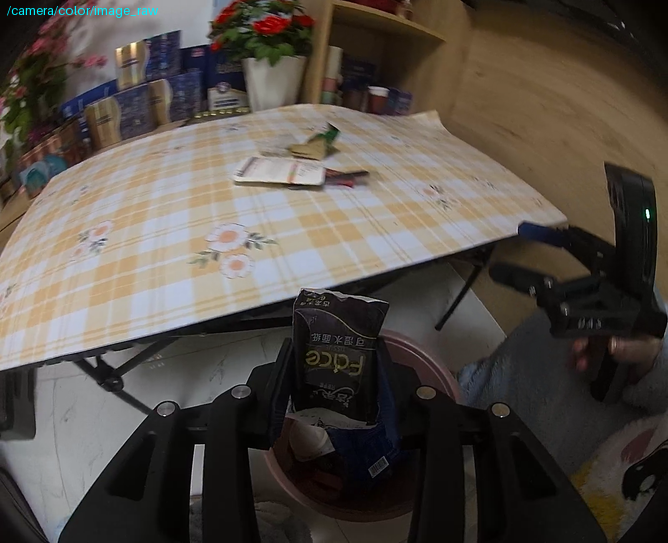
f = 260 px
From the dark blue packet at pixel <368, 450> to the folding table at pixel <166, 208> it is 41.1cm.
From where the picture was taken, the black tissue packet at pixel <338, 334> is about 11.5cm away.
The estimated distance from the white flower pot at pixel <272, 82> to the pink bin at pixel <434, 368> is 72.3cm.
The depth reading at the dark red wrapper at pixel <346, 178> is 29.6cm.
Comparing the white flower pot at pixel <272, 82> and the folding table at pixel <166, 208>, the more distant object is the white flower pot.
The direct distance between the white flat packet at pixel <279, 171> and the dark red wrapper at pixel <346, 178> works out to 8.0cm.
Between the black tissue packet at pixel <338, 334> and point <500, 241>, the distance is 29.0cm.
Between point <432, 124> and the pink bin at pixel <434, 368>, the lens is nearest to the pink bin at pixel <434, 368>.
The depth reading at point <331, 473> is 33.7cm.
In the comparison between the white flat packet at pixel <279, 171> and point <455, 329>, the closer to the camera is the white flat packet at pixel <279, 171>.
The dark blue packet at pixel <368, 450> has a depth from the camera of 31.0cm.
